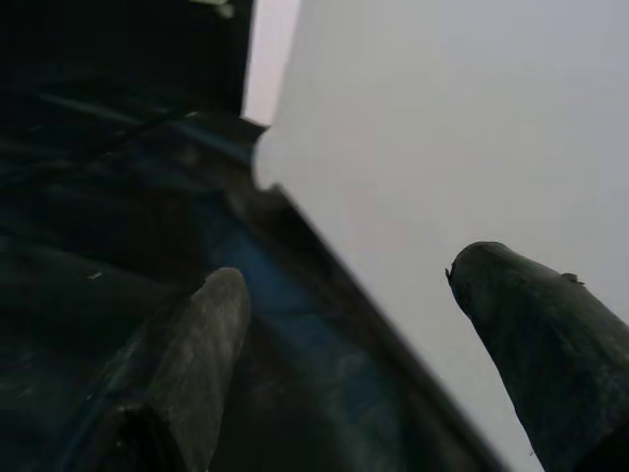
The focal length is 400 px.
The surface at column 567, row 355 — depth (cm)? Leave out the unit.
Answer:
6
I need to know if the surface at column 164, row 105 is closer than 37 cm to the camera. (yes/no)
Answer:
No
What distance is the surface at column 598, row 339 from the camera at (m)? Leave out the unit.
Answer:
0.06
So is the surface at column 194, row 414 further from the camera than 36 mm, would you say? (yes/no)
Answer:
Yes
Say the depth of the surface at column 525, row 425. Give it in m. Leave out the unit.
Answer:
0.07
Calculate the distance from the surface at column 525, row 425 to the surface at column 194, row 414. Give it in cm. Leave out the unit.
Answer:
6
